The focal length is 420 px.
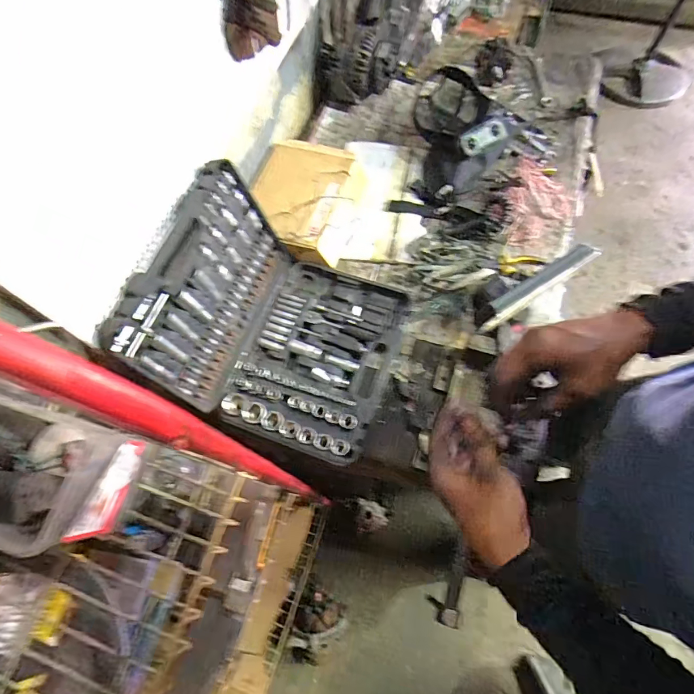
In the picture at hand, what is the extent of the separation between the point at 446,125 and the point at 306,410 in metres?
0.857

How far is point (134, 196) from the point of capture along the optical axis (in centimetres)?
65.6

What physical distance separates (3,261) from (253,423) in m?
0.456

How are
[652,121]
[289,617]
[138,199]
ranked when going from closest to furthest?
[138,199] → [289,617] → [652,121]

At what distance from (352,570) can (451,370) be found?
74.5cm

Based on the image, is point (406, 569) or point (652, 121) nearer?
point (406, 569)

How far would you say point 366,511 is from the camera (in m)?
1.245

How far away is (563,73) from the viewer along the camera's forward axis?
118.5 cm

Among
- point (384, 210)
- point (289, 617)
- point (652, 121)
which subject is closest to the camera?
point (384, 210)

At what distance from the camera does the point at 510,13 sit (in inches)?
59.69

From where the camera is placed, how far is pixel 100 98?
0.591 metres

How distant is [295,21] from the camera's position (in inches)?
33.32

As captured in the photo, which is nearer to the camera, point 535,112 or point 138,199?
point 138,199

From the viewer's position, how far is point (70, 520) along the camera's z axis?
0.360m

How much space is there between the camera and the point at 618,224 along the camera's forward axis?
1.742 meters

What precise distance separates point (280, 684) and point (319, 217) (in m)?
1.227

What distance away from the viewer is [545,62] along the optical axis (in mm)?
1212

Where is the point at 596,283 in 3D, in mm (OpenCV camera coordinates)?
(918, -235, 1561)

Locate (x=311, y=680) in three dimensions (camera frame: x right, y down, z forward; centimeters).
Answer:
(-9.6, 90.5, 114.9)

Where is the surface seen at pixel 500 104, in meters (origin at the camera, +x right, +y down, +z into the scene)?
(0.416, -0.655, 1.145)

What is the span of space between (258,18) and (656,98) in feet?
6.349

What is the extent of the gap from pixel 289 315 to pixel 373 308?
17.9 centimetres

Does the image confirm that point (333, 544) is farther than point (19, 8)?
Yes
